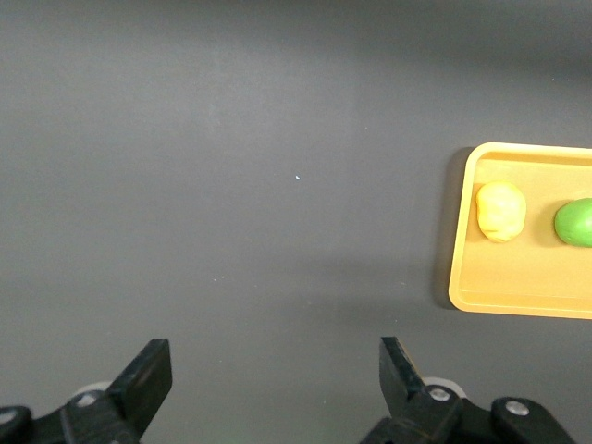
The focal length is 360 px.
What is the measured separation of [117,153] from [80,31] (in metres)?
0.183

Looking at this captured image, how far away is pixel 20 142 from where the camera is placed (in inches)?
21.95

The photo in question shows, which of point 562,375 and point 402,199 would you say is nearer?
point 402,199

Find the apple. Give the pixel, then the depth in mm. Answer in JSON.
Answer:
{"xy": [575, 223], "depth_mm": 531}

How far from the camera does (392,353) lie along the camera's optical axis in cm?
13.2

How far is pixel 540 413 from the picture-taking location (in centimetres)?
9.4

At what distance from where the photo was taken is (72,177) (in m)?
0.566

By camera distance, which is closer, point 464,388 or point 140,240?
point 140,240

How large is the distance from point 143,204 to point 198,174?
102 millimetres

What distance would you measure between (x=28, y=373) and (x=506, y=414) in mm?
774

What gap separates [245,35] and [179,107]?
146 mm

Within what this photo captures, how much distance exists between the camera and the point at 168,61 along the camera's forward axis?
53.6cm

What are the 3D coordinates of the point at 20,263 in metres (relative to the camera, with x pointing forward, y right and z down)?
(0.589, -0.461, 0.062)

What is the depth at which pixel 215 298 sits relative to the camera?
0.597 metres

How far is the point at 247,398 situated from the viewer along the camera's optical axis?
24.64 inches

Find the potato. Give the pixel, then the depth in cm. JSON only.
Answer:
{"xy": [500, 211], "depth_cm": 52.8}

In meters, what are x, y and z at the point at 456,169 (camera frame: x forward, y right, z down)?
(0.559, 0.247, -0.088)

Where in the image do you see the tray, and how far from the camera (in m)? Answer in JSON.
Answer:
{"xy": [481, 296], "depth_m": 0.583}

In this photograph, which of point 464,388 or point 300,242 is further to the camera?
point 464,388

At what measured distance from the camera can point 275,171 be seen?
0.562 metres
